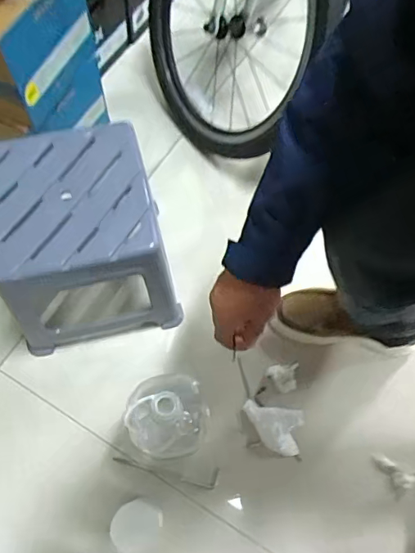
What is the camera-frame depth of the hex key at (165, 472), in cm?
77.8
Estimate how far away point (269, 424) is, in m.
0.78
